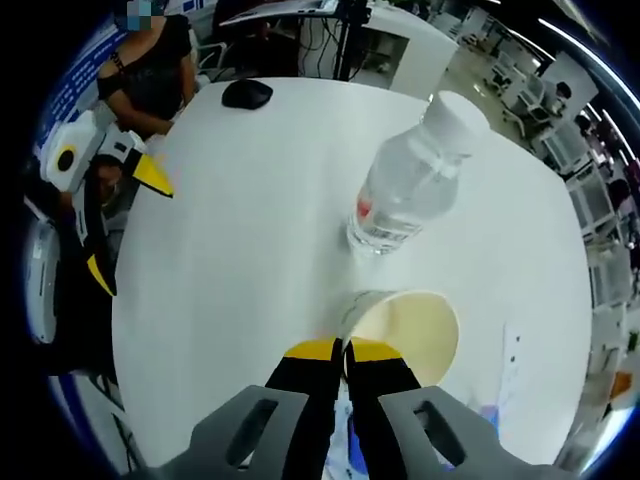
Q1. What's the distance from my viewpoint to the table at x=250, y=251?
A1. 217 mm

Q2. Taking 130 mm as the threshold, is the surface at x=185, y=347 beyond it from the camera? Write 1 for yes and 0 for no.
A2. 1

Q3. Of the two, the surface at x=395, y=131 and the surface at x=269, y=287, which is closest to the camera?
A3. The surface at x=269, y=287

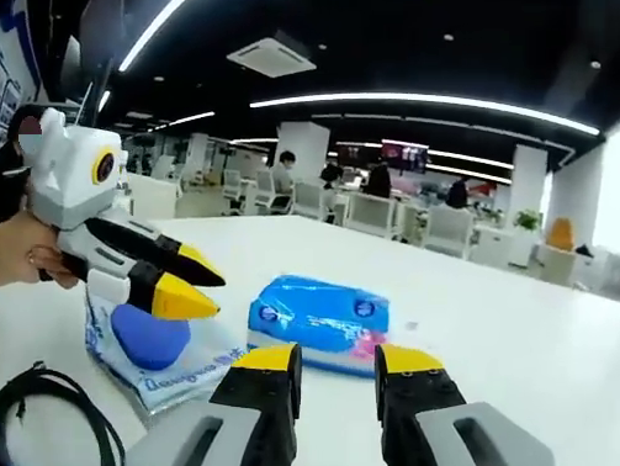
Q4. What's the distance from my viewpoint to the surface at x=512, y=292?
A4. 488 mm

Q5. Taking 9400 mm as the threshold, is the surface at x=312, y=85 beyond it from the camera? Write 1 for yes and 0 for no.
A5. 0

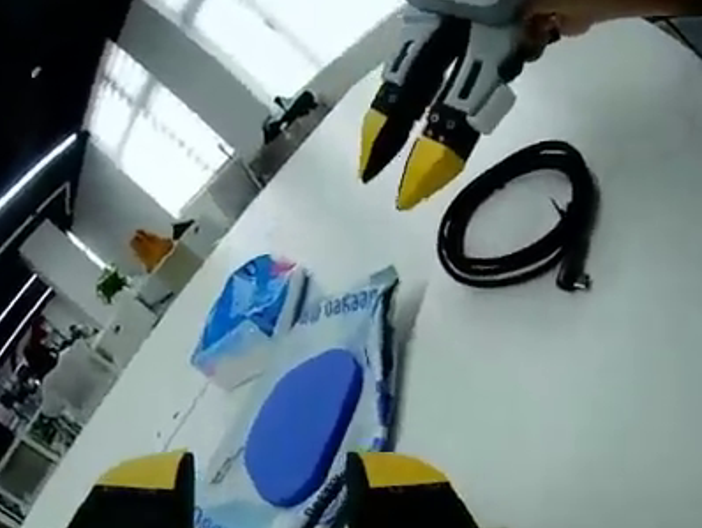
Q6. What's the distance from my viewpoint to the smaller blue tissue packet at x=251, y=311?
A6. 335 mm

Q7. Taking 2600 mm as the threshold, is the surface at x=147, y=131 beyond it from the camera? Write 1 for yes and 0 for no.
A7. 1

